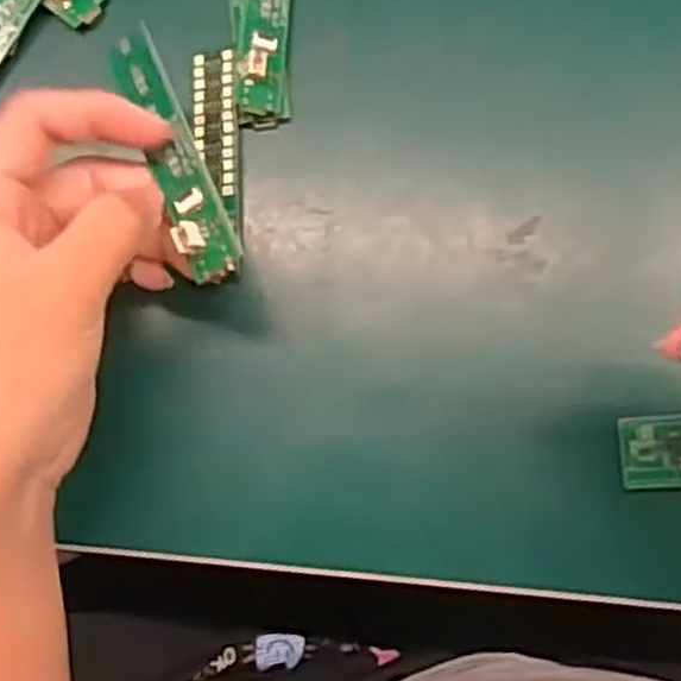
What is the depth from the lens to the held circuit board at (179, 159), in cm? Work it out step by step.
Edges: (129, 32), (220, 282)
Physical size across the line of sight ≈ 8.0 cm
Size in the image = √((220 - 129)² + (282 - 32)²) = 266 px
Focal length ≈ 940 px
Distance = focal length · physical size / size in the image = 940 · 8.0 / 266 = 28.3 cm
